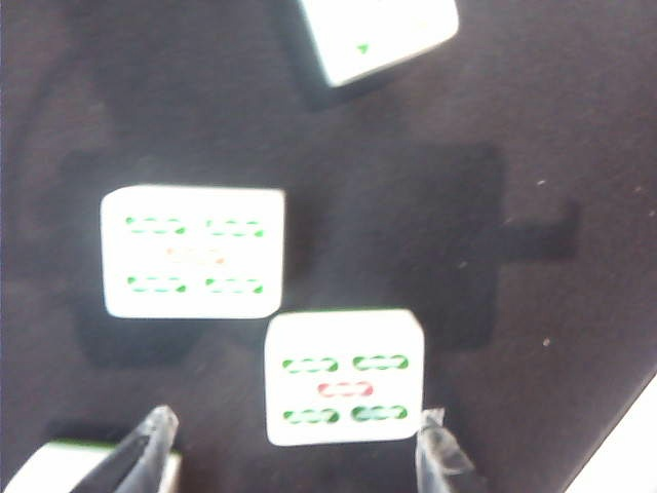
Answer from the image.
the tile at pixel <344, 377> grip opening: 1.8in
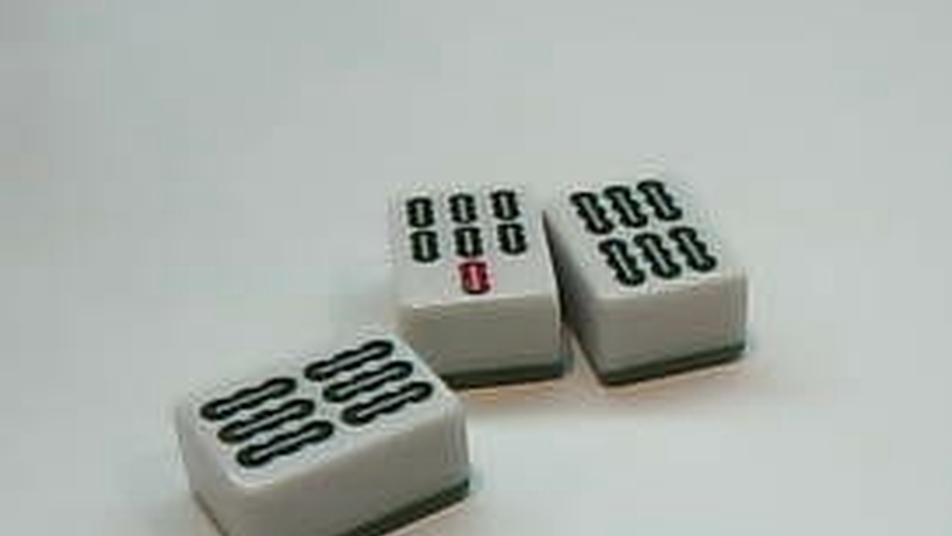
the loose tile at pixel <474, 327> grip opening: 1.2in
